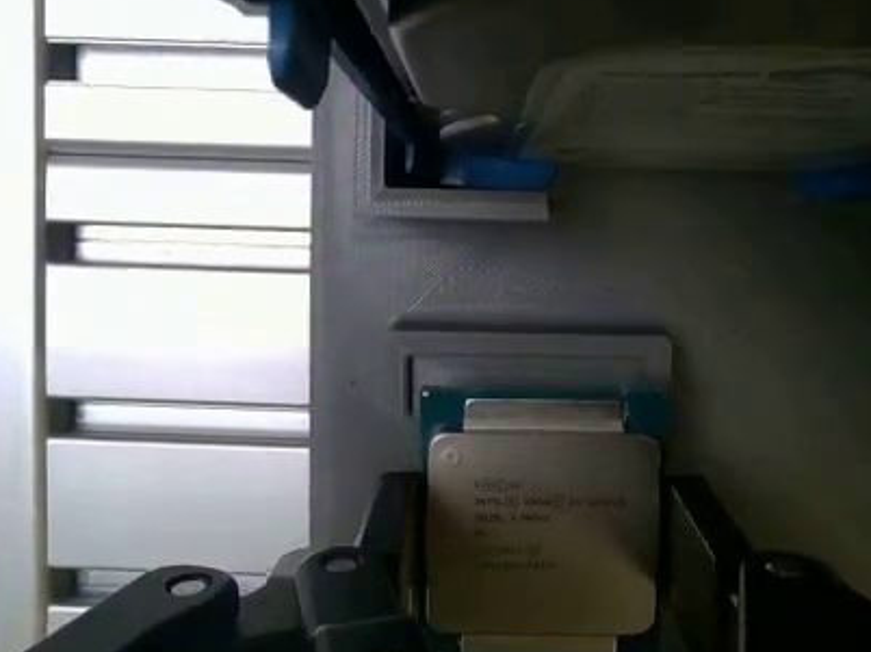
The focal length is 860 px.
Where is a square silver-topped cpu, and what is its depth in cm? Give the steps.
Pixel: (540, 514)
Edge pixels: (427, 533), (657, 533)
Size in pixels = 657 − 427 = 230 px
True size ≈ 3.8 cm
Depth = focal length × true size / size in pixels = 860 × 3.8 / 230 = 14.2 cm
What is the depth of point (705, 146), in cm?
12.6
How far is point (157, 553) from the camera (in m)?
0.191
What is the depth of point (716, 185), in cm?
17.8
